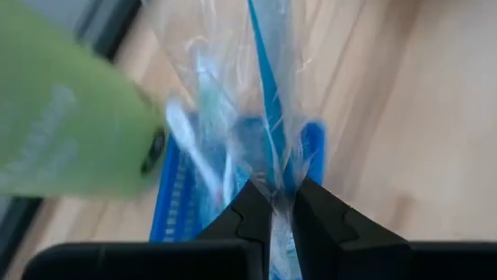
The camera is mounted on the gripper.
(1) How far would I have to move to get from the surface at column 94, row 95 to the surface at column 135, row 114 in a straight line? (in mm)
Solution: 44 mm
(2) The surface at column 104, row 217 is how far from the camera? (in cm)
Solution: 27.4 cm
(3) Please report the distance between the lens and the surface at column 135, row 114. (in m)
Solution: 0.214 m
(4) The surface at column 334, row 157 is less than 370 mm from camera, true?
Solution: yes
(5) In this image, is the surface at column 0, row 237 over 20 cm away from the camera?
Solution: yes
